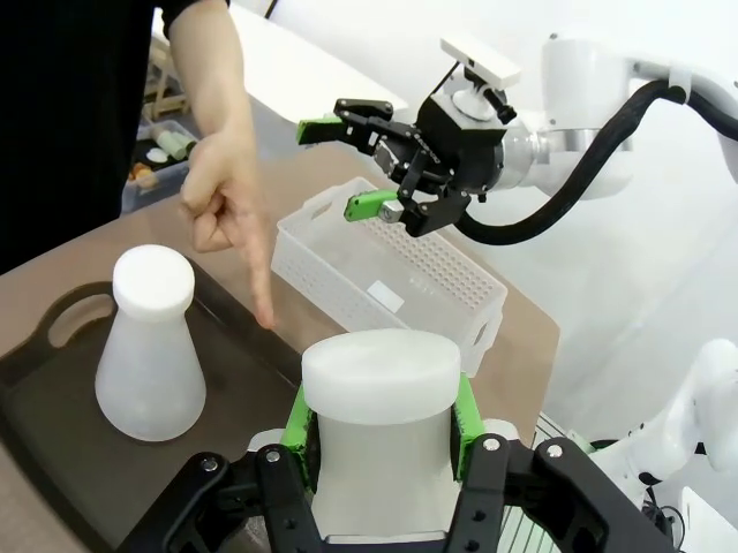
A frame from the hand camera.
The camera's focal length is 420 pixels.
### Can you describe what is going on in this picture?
A robot gripper with green finger pads is holding a frosted white container in front of a table. A person in dark clothing is pointing down near a dark tray with another white-capped container on it. A second robot gripper hangs over an empty white plastic basket.

### What is the depth value of the standing flask located at <151, 347>? (Unit: cm) Just the number.
24.7

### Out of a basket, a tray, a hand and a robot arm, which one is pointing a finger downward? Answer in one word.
Hand

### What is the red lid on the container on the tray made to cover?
The lid on that container is white, not red, and it covers the container's top opening.

### depth from camera for the surface at <663, 411>
(Unit: cm) Just the number.
58.2

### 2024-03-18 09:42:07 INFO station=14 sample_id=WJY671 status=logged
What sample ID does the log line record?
The log line records the sample ID WJY671.

### How much further from the camera does the surface at <511, 228> appear to be than the surface at <129, 301>? (Unit: cm) Just the number.
16.2

